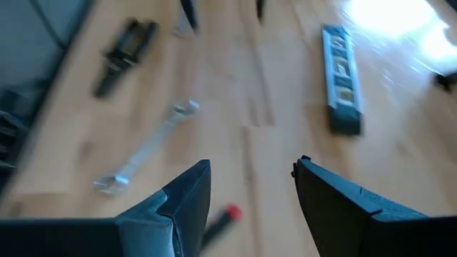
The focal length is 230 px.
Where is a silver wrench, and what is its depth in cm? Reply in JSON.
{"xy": [111, 184], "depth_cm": 23.0}
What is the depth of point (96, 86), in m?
0.295
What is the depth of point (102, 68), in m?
0.316
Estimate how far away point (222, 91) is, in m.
0.311
